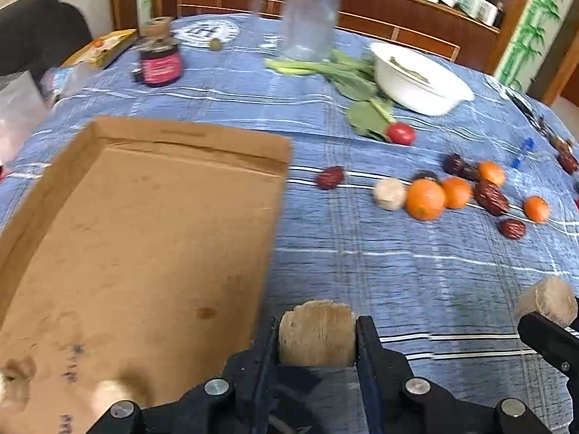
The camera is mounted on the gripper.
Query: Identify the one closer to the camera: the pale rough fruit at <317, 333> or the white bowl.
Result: the pale rough fruit
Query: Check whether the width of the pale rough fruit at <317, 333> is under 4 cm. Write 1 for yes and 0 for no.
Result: 1
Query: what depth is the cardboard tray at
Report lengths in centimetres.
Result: around 19.9 cm
